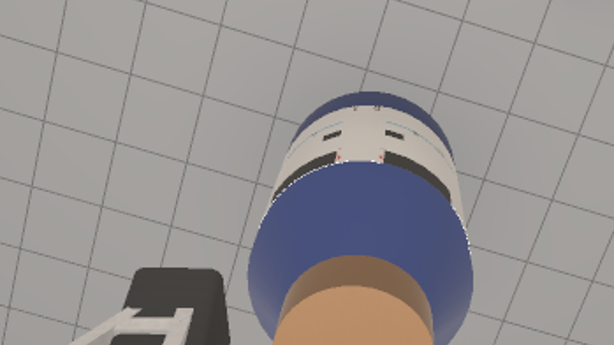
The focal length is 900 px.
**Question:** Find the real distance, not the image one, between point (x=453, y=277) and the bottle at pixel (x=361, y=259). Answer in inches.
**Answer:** 1.0 inches.

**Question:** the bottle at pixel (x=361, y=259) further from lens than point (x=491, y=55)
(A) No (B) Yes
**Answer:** A

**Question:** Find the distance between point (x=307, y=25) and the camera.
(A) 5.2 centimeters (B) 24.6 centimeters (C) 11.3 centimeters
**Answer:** B

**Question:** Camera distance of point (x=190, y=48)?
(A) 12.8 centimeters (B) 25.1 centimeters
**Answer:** B

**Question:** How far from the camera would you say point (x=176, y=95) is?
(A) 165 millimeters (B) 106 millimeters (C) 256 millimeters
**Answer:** C

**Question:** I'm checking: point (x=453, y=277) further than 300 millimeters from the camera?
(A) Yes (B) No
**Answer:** B

